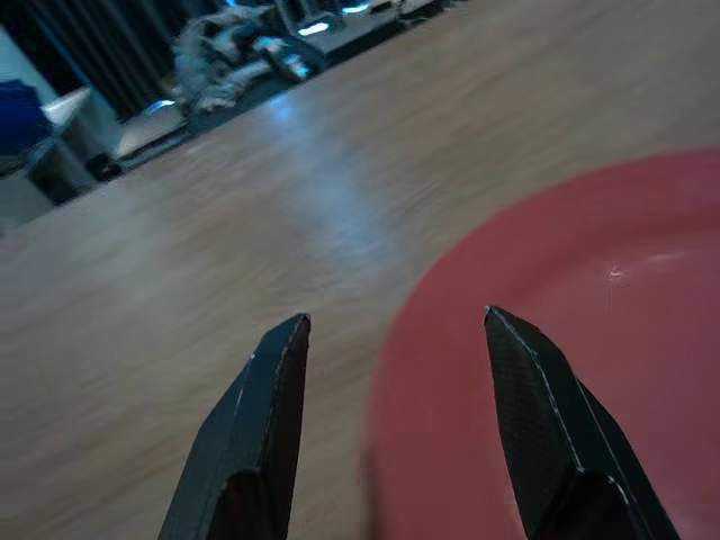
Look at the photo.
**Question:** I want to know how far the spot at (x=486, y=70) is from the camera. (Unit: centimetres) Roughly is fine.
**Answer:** 36 cm.

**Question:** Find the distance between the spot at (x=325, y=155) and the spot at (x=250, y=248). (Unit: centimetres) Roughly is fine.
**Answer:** 11 cm.

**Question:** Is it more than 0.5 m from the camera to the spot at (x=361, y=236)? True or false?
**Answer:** False.

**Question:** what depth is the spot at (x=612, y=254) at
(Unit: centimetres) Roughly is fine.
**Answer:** 17 cm.

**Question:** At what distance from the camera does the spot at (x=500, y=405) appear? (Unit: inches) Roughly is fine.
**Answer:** 4 in.

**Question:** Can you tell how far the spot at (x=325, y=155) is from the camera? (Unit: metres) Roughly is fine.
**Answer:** 0.34 m.

